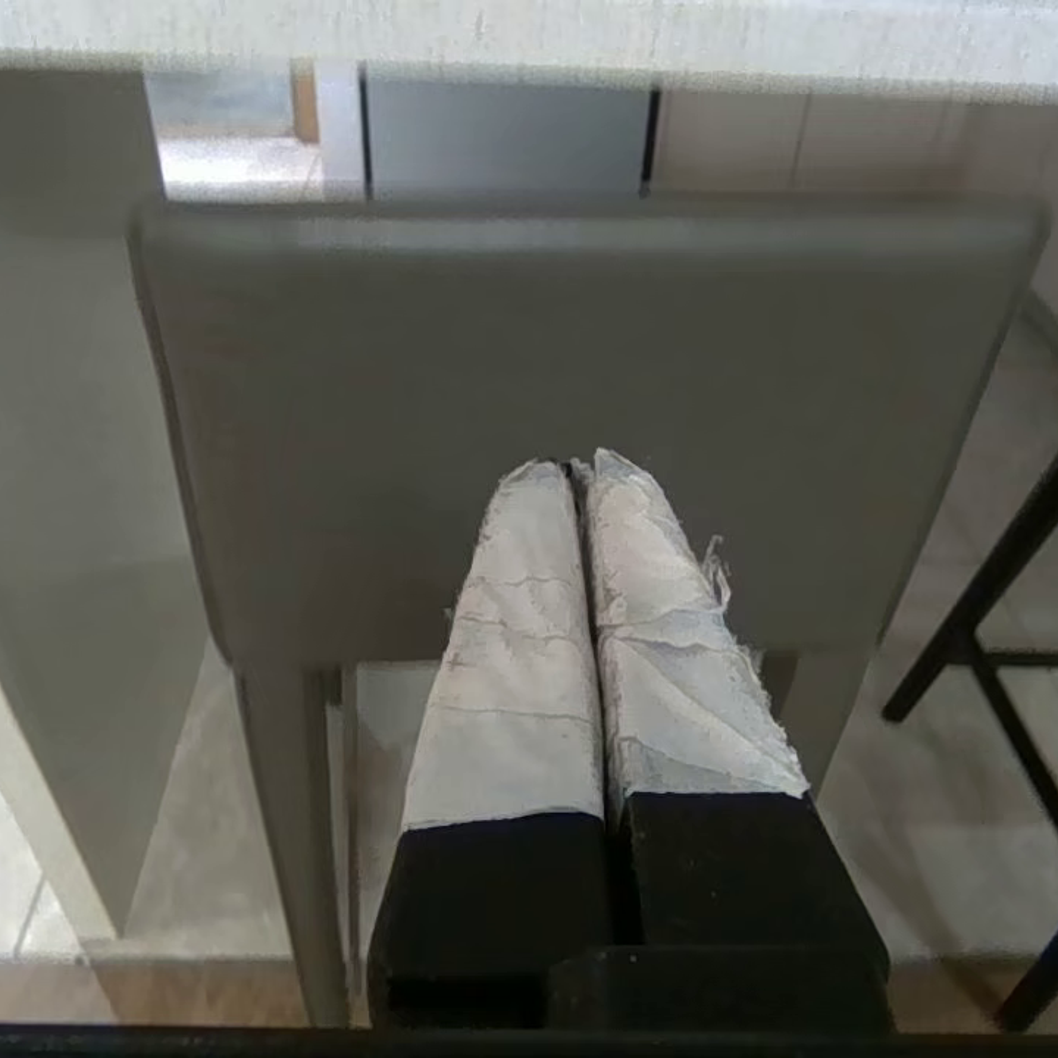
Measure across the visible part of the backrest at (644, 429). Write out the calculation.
Real span ≈ 34.9 cm
Edges: (172, 434), (966, 427)
Span in pixels = √((966 - 172)² + (434 - 427)²) = 794 px
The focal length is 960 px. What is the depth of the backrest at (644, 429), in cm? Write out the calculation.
Distance from the camera = focal length × real span / span in pixels = 960 × 34.9 / 794 = 42.2 cm
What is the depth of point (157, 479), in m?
0.988
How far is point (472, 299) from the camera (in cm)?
36.8
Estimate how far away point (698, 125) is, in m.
2.133
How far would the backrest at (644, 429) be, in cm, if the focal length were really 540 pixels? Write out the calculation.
Distance from the camera = focal length × real span / span in pixels = 540 × 34.9 / 794 = 23.7 cm
